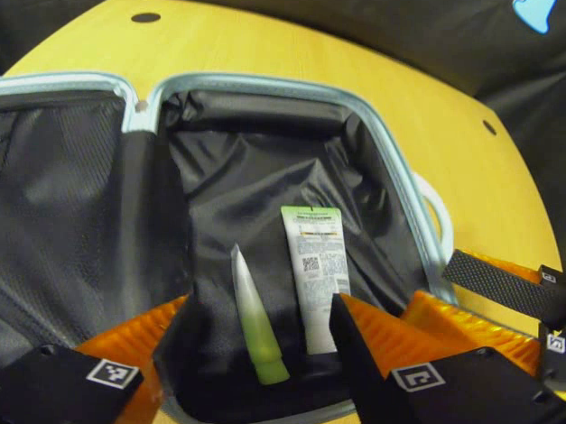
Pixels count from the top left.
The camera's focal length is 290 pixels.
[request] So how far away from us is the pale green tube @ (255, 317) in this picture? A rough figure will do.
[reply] Approximately 19 centimeters.
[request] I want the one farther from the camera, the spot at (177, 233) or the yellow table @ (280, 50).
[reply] The yellow table @ (280, 50), I'd say.
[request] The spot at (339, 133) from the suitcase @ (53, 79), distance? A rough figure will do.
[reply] Best guess: 31 centimeters.
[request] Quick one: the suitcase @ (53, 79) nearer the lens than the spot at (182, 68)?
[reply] Yep.
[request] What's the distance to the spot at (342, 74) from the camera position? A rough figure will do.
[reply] Somewhere near 46 centimeters.
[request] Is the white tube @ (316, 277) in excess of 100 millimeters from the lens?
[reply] Yep.
